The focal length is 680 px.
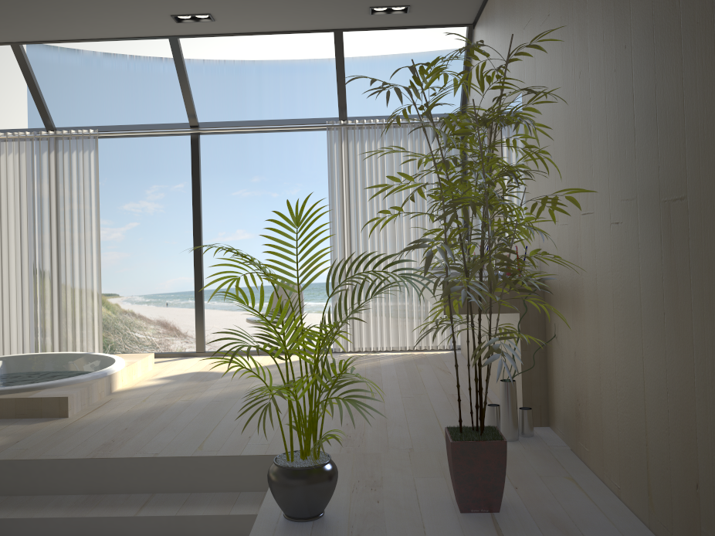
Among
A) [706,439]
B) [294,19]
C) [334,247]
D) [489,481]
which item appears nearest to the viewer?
[706,439]

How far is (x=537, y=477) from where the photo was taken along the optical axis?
2888mm

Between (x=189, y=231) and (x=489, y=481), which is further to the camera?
(x=189, y=231)

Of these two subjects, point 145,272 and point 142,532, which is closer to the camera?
point 142,532

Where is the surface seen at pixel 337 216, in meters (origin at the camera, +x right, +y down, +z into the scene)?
(-0.18, -0.46, 6.11)

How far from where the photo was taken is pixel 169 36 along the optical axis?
5.53m

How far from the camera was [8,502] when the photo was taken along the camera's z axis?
10.6ft

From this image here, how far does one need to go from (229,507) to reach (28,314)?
4010 millimetres

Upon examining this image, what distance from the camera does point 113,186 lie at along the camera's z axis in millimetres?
15408

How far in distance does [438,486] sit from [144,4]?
3.88 metres

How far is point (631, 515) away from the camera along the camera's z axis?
2481 mm

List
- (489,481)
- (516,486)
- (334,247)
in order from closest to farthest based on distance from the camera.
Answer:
(489,481), (516,486), (334,247)

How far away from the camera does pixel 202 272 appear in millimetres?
6285

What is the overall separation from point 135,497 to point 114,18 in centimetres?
358

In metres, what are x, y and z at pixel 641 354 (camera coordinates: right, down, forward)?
(0.97, 0.29, 2.37)

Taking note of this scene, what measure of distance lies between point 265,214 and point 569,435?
13708 millimetres

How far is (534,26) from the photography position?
359 cm

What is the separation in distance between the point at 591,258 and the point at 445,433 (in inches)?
36.9

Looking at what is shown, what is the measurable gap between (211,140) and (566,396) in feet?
46.3

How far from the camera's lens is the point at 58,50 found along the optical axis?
1468 cm

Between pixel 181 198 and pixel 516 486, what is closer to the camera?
pixel 516 486

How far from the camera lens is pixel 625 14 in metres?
2.35

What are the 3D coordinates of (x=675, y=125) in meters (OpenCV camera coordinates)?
(0.94, -0.42, 2.02)
